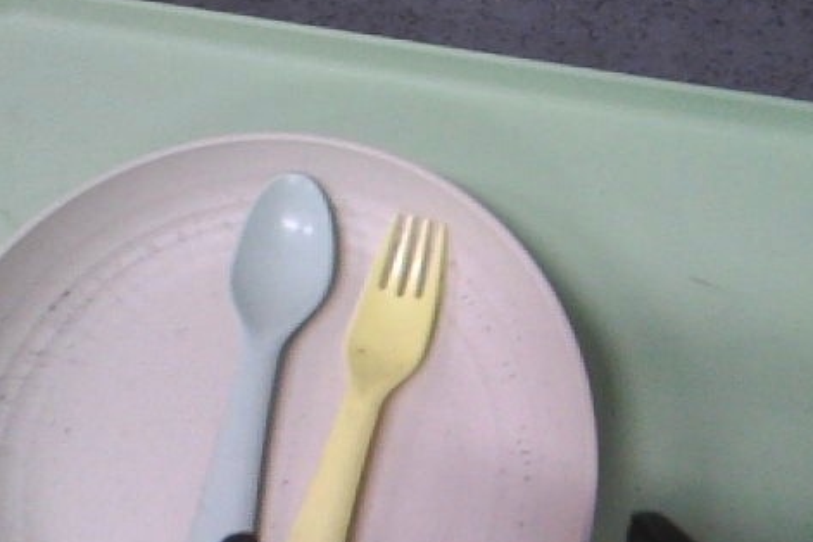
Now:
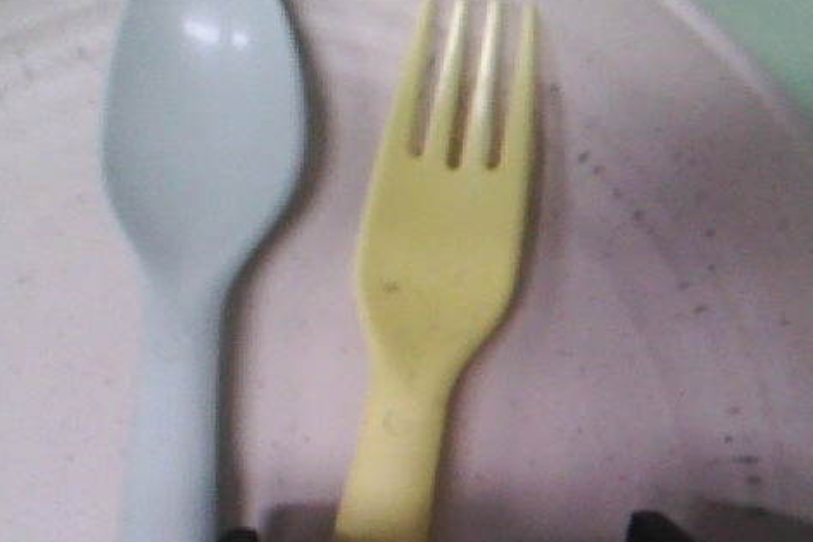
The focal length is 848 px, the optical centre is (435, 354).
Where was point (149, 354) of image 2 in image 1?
[238, 371]
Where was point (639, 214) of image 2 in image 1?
[489, 328]
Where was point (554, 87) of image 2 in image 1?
[453, 262]
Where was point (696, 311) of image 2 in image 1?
[511, 378]
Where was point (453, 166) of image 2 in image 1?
[399, 295]
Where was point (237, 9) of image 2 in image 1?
[305, 212]
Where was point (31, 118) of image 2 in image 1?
[197, 253]
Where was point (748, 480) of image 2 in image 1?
[525, 463]
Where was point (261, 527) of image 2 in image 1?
[281, 465]
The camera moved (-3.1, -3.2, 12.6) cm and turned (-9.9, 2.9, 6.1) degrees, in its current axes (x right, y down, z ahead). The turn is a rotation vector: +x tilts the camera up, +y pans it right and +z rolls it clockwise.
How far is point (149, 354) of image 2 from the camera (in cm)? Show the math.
In image 1: (238, 371)
Lens distortion: small
Corrected for the turn = (238, 371) rotated by (9.9, -2.9, -6.1) degrees = (185, 247)
Parallax in y = 247 - 354 = -107 px
Pixels from centre = 247 - 354 = -107 px
Depth = (focal length * move down - pixels from centre * move ahead) / parallax = (848 * (-3.2) - (-107) * 12.6) / (-107) = (-2713.6 - (-1348.2)) / (-107) = -1365.4 / (-107) = 12.8 cm
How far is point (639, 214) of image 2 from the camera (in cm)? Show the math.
In image 1: (489, 328)
Lens distortion: small
Corrected for the turn = (489, 328) rotated by (9.9, -2.9, -6.1) degrees = (436, 176)
Parallax in x = 436 - 639 = -203 px
Pixels from centre = 436 - 435 = 1 px
Depth = (focal length * move right - pixels from centre * move ahead) / parallax = (848 * (-3.1) - 1 * 12.6) / (-203) = (-2628.8 - 12.6) / (-203) = -2641.4 / (-203) = 13.0 cm
